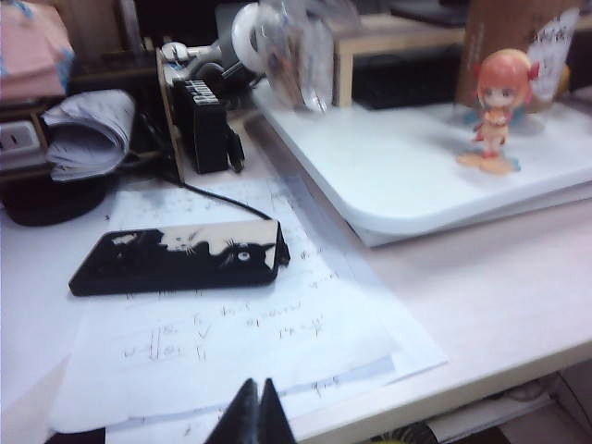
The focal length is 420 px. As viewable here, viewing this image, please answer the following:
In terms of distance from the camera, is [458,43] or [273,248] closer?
[273,248]

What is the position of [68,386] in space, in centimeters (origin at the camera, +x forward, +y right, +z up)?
(26.8, -14.7, -10.5)

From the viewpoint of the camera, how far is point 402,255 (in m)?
0.37

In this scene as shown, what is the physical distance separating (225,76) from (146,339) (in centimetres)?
45.3

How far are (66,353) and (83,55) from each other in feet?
1.50

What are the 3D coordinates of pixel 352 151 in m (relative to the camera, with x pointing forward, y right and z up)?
(0.437, 0.054, 0.072)

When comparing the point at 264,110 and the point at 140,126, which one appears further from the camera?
the point at 264,110

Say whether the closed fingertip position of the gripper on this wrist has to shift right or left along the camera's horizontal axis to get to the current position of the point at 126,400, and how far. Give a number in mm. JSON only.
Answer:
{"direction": "left", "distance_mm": 98}

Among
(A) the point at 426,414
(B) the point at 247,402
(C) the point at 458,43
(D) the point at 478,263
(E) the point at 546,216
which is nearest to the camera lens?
(B) the point at 247,402

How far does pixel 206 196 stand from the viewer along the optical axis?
1.564ft

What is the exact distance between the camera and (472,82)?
0.45 meters

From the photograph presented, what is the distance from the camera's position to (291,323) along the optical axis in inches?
12.12

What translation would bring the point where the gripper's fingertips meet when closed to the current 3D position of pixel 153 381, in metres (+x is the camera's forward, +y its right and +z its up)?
(0.173, -0.085, -0.065)

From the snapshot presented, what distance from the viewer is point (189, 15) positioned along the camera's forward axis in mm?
830

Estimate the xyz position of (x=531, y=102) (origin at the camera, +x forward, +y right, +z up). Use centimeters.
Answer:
(43.7, 23.8, 12.2)

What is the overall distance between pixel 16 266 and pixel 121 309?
13.0cm

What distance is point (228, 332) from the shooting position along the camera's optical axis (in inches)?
11.88

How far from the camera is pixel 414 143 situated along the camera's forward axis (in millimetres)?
448

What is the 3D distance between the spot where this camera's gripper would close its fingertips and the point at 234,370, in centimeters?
19.2

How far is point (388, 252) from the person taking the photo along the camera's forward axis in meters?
0.38

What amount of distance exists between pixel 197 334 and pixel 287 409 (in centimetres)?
8.9

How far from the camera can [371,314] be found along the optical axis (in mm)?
313

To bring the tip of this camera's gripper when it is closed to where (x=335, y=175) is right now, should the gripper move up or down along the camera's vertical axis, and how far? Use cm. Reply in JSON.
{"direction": "up", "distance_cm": 8.0}

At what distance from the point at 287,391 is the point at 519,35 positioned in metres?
0.38

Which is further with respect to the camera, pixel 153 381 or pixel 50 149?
pixel 50 149

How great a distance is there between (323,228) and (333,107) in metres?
0.21

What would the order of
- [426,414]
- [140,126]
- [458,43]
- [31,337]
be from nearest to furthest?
[426,414] < [31,337] < [140,126] < [458,43]
